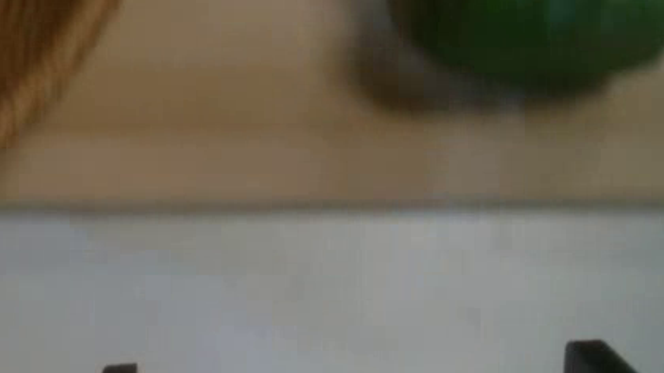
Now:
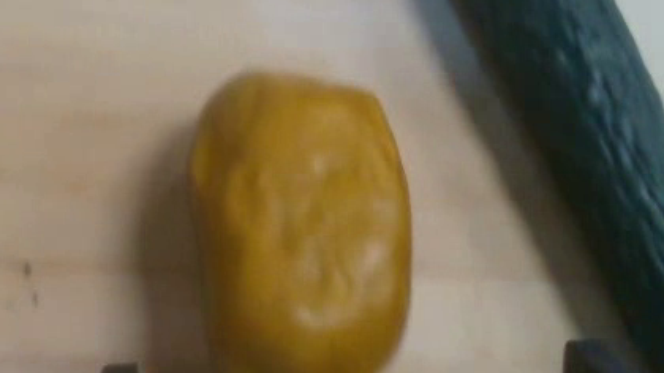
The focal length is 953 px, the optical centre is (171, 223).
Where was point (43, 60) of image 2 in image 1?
out of view
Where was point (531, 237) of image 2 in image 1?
out of view
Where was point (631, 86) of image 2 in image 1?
out of view
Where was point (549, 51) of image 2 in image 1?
out of view
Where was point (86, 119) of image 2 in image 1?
out of view
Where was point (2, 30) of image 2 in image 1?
out of view
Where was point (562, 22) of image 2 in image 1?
out of view
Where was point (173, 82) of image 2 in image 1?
out of view
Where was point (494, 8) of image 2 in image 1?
out of view
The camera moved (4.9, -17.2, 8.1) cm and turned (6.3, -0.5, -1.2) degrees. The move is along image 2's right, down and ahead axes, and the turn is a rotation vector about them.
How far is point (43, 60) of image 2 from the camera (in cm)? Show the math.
Same point in image 1: out of view, so can't triangulate
Depth ~ 29.2 cm
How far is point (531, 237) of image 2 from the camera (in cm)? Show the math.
Same point in image 1: out of view, so can't triangulate
Depth ~ 29.2 cm
